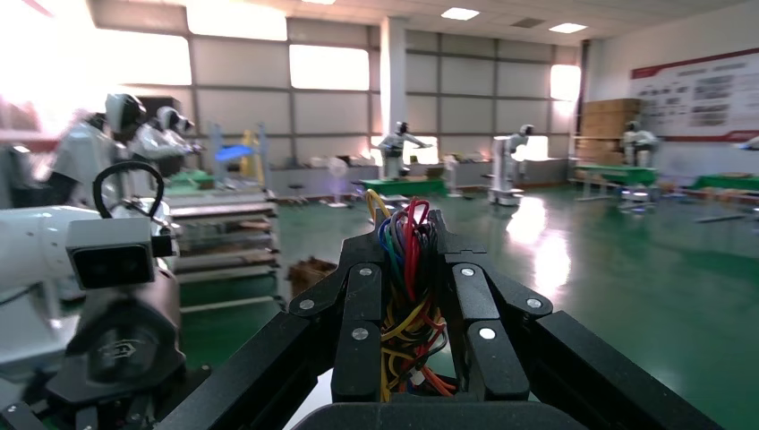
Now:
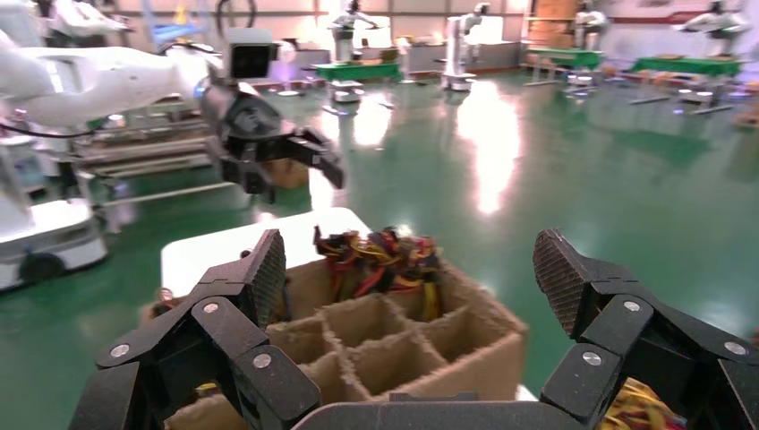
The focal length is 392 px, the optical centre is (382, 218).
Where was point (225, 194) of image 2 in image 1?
[257, 310]
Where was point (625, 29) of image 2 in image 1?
[678, 147]
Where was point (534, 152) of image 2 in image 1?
[592, 270]
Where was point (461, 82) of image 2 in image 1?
[509, 197]
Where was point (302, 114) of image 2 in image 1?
[350, 224]
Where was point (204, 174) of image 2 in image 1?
[244, 285]
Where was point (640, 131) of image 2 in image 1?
[714, 252]
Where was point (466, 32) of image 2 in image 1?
[512, 151]
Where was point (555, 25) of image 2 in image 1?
[603, 143]
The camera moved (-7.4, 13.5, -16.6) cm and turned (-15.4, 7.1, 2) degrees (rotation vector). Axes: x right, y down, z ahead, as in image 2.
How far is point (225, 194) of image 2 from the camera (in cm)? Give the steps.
In image 1: (257, 310)
Lens distortion: small
Corrected for the turn = (257, 310) rotated by (15.4, -7.1, -2) degrees = (207, 210)
Shift in x = 207 - 225 = -18 px
Pixels from centre = 207 - 382 = -175 px
Depth = (focal length * move right - pixels from centre * move ahead) / shift = (392 * (-7.4) - (-175) * (-16.6)) / (-18) = (-2900.8 - 2905) / (-18) = -5805.8 / (-18) = 322.5 cm
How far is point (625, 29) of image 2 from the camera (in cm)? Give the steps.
In image 1: (678, 147)
Lens distortion: small
Corrected for the turn = (678, 147) rotated by (15.4, -7.1, -2) degrees = (625, 31)
Shift in y = 31 - 29 = 2 px, too small to triangulate
Estimated depth ≈ 721.1 cm
